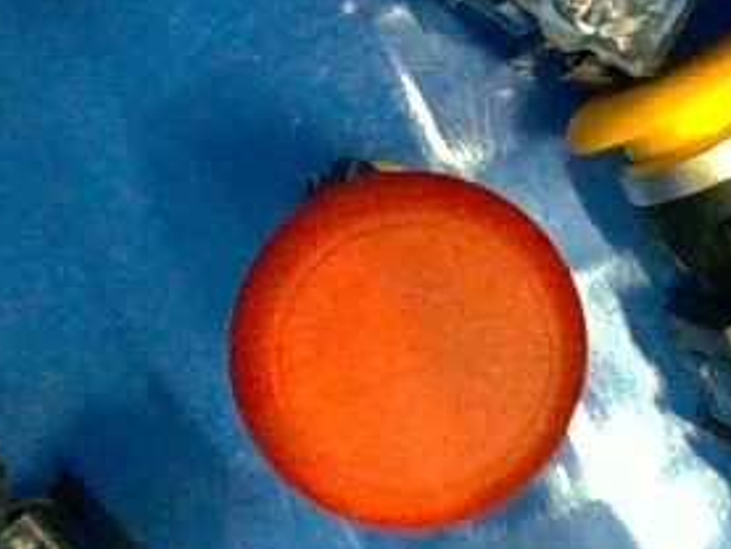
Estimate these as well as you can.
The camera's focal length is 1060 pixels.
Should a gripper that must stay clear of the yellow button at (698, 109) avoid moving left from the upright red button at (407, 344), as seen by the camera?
no
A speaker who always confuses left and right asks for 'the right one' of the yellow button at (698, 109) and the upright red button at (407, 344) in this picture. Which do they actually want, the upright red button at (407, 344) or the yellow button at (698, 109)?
the upright red button
